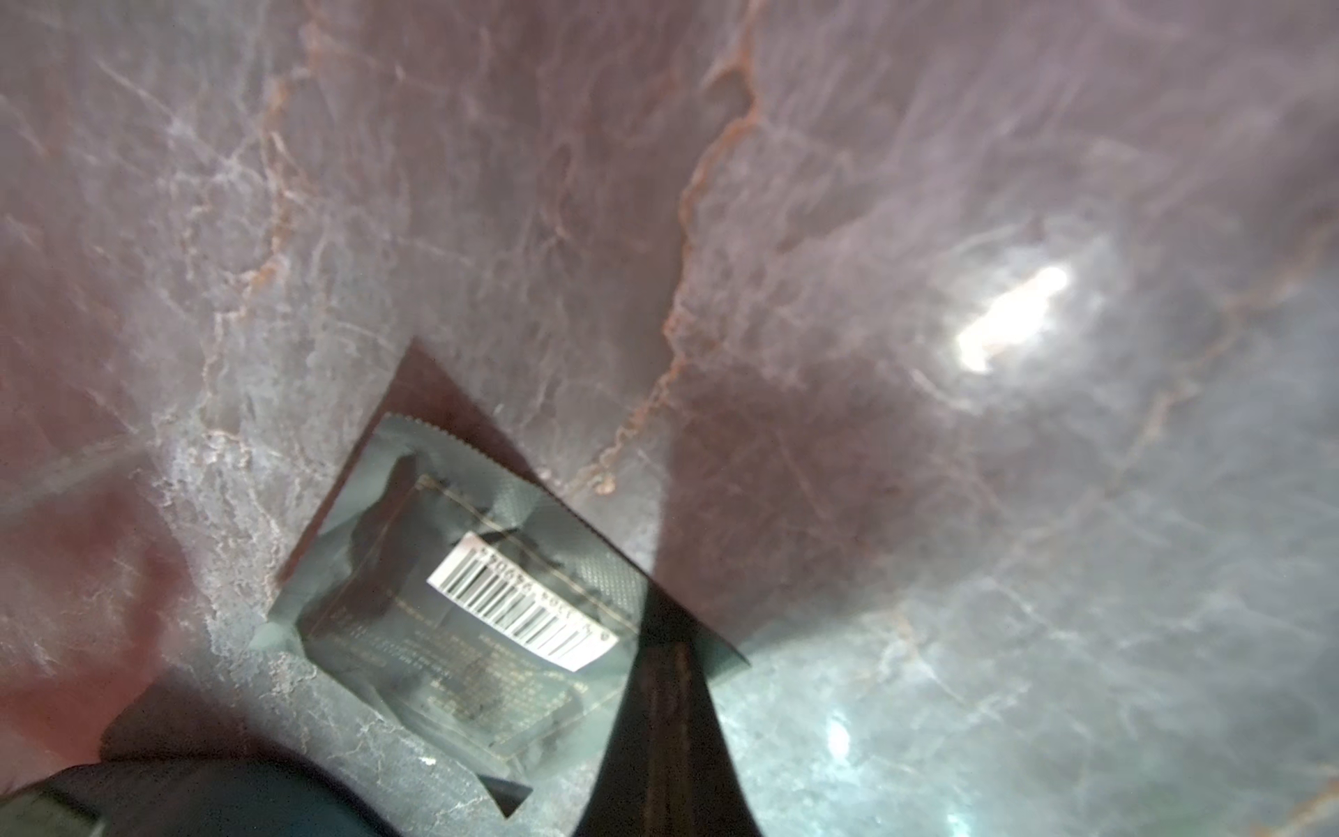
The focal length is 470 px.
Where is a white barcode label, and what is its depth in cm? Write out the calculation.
Position in the image: (481, 579)
Opposite edges: (447, 556), (593, 660)
Apparent size = sqrt((593 - 447)^2 + (660 - 556)^2) = 179 px
Actual size ≈ 3.7 cm
Depth = focal length * actual size / apparent size = 470 * 3.7 / 179 = 9.7 cm
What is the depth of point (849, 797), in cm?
10.3
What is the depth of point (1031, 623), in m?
0.072
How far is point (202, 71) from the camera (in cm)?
6.4
